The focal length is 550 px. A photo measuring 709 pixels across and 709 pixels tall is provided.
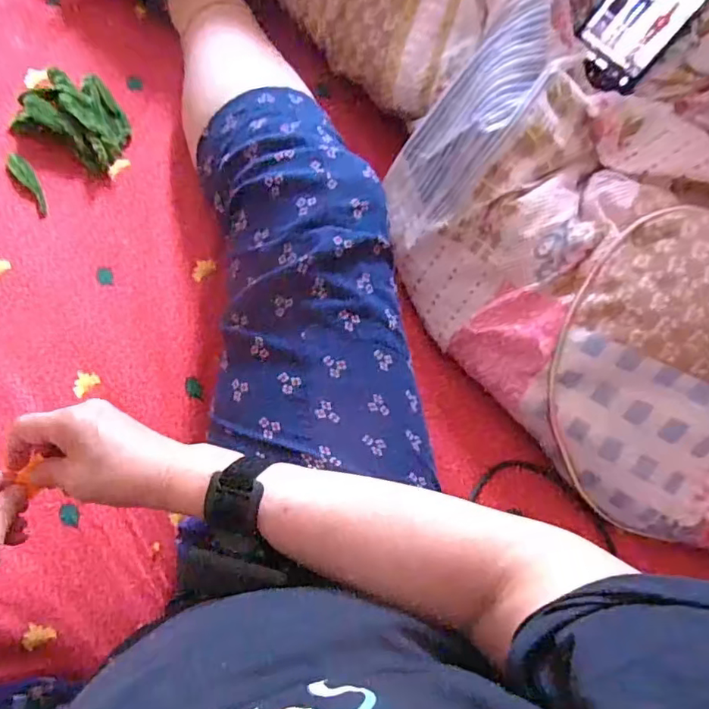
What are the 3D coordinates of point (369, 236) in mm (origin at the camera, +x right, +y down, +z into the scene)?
(7, -85, 441)

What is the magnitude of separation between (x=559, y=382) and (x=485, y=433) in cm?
8.6

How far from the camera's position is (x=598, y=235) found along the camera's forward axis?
0.475m

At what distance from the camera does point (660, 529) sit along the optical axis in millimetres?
472

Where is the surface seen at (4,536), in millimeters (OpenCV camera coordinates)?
(-238, 124, 331)

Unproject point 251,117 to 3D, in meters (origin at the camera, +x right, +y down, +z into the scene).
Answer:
(-0.092, -0.196, 0.495)

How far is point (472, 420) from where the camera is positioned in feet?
1.734

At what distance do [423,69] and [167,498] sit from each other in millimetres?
451

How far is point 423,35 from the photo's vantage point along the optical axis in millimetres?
556

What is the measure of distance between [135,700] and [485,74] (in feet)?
1.717

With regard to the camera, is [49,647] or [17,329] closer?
[49,647]

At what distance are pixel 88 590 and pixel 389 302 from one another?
35.3 cm

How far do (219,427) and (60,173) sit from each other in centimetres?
34.5

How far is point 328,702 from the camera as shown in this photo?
190 millimetres

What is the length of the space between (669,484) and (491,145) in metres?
0.302

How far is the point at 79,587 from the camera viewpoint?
426 mm

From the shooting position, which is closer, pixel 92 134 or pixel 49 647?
pixel 49 647

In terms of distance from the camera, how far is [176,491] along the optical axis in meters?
0.322

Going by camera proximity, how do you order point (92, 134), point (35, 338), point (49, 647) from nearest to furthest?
1. point (49, 647)
2. point (35, 338)
3. point (92, 134)

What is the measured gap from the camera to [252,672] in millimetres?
252

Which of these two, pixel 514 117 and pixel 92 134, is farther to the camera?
pixel 92 134

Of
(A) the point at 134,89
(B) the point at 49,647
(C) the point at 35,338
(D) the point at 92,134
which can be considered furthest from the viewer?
(A) the point at 134,89

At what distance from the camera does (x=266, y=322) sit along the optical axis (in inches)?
16.89
